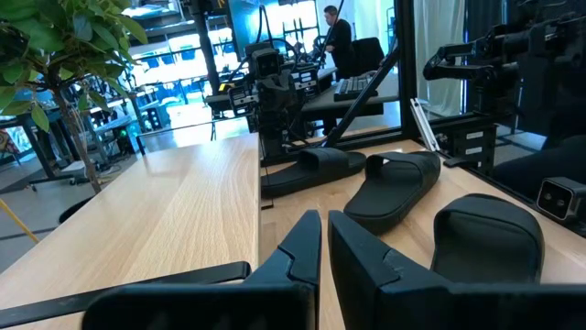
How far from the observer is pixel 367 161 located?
56.0 centimetres

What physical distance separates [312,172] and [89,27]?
17.06 inches

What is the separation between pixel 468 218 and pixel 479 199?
3.7cm

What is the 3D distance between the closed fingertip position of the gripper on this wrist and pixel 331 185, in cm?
50.8

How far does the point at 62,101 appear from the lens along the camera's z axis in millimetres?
386

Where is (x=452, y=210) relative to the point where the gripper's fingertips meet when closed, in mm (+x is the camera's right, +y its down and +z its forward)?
(167, 28, 223)

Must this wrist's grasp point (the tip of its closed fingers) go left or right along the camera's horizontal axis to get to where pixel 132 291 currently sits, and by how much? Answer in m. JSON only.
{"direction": "left", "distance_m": 0.029}

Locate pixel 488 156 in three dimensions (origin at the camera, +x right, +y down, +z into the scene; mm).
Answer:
(514, -32, 783)

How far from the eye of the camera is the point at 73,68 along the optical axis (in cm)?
36.3

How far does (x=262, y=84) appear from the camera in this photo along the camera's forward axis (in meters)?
0.584

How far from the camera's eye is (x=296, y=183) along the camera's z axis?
2.014 feet

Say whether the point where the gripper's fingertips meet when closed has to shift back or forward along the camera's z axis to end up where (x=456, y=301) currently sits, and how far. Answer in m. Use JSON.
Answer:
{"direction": "back", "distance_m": 0.074}

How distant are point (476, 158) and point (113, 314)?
90.3 cm

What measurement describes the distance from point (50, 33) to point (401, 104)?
0.698 m

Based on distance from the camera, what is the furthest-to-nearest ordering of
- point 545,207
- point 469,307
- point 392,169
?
point 392,169 > point 545,207 > point 469,307

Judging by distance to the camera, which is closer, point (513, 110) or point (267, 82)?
point (267, 82)

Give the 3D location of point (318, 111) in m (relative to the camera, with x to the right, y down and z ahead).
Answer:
(0.088, -0.222, 1.157)

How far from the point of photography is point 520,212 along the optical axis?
13.56 inches

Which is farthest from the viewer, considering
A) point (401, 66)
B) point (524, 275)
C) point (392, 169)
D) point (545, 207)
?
point (401, 66)

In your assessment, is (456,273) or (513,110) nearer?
(456,273)

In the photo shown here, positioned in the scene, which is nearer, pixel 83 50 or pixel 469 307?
pixel 469 307

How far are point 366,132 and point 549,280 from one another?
0.598m

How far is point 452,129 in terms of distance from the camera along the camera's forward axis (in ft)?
2.501

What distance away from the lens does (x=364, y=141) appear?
0.795 metres

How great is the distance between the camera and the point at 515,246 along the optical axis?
12.41 inches

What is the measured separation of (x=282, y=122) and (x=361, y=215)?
39.5 cm

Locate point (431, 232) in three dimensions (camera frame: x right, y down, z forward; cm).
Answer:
(19.1, 9.0, 41.3)
